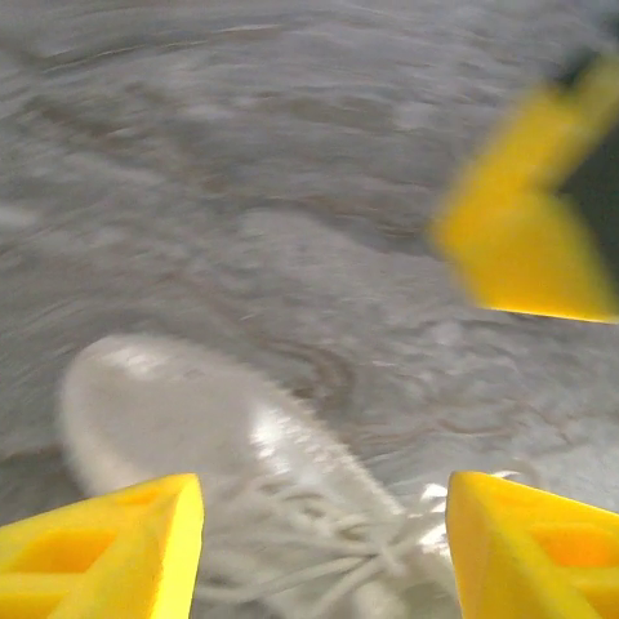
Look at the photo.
The arm's lateral step to align the jaws with the little white sneaker at (308, 540) is 0.5 cm to the left.
Along the tool axis, the little white sneaker at (308, 540) sits beyond the tool tip by 6.6 cm.
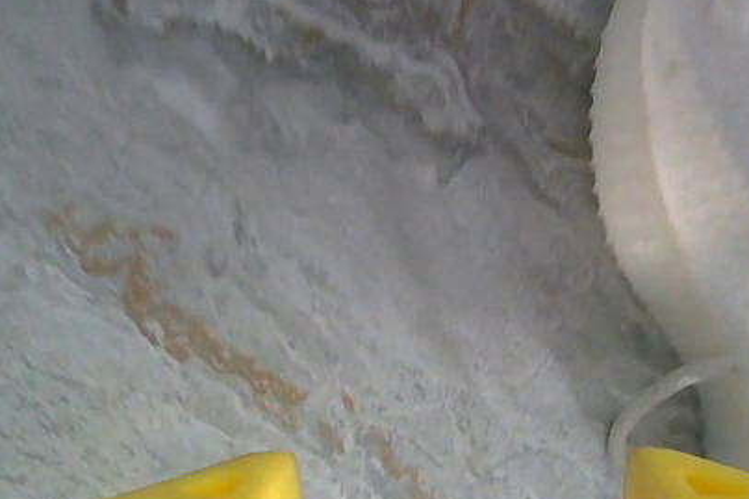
The arm's lateral step to align the jaws with the shoe at (729, 210) is 7.2 cm to the right.
Along the tool axis, the shoe at (729, 210) sits beyond the tool tip by 11.0 cm.
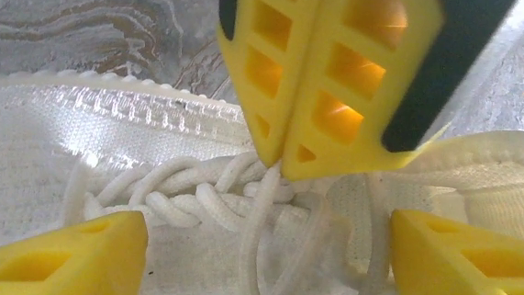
The arm's lateral step to align the jaws with the shoe at (67, 147) is 6.8 cm to the left.
Along the tool axis, the shoe at (67, 147) sits beyond the tool tip by 3.3 cm.
